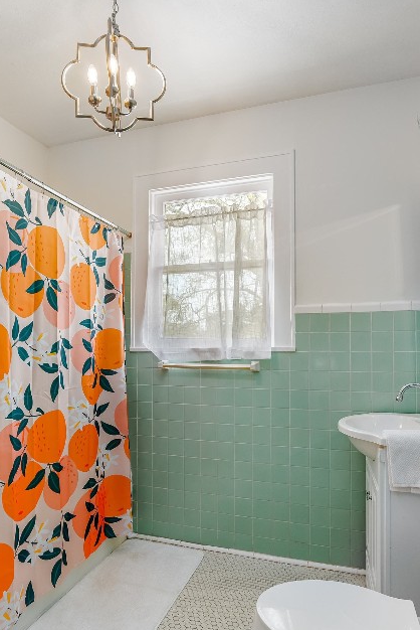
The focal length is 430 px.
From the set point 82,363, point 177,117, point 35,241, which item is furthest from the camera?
point 177,117

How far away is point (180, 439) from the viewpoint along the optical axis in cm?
247

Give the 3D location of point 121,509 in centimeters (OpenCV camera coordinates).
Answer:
(-49, 107, 233)

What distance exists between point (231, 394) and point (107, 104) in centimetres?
173

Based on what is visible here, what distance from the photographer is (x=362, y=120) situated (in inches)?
88.6

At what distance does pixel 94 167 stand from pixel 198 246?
3.04 feet

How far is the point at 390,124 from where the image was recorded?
86.6 inches

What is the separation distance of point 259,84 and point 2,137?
4.94 feet

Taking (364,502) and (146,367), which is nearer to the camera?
(364,502)

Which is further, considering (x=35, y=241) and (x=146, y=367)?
(x=146, y=367)

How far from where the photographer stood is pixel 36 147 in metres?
2.81

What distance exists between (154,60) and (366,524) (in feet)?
8.08

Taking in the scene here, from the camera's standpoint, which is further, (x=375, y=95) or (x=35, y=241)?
(x=375, y=95)

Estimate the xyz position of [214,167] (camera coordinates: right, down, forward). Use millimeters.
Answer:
(26, -848, 2500)

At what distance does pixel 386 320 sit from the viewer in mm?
2142

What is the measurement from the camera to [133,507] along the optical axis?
2562 mm

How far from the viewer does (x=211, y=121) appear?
2.53 metres

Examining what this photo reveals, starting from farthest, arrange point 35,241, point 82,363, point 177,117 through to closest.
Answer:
point 177,117 > point 82,363 > point 35,241

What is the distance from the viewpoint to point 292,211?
7.63ft

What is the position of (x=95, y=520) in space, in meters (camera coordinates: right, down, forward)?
(-0.59, 1.06, 2.18)

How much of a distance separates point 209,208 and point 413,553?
6.18 ft

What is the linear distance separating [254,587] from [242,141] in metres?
2.32

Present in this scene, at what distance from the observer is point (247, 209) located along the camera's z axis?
238 cm
